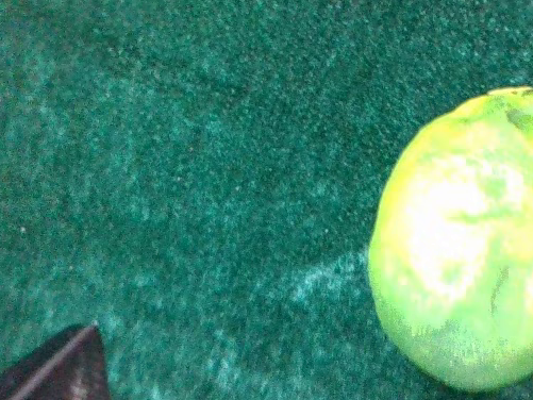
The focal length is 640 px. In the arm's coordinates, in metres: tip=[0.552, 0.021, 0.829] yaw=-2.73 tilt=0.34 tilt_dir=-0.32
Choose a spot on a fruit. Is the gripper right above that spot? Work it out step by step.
Fruit: at (482, 242)
Going straight down, the gripper lands at: (391, 291)
Error right in the picture ≈ 0.022 m
Error up in the picture ≈ 0.016 m
Picture right, in the arm's axes = (cos(yaw), sin(yaw)) = (cos(-2.73), sin(-2.73)) = (-0.916, -0.400)
Picture up, in the arm's axes = (-sin(yaw), cos(yaw)) = (0.400, -0.916)
Move = error right × picture right + error up × picture up = 0.022 × (-0.916, -0.400) + 0.016 × (0.400, -0.916) = (-0.014, -0.023) m
Goal = tip + move = (0.552, 0.021) + (-0.014, -0.023) = (0.538, -0.002) m
Distance to move = √((-0.014)² + (-0.023)²) = 0.027 m
Lined up (within 0.02 m)? 0.027 ≥ 0.02, so no
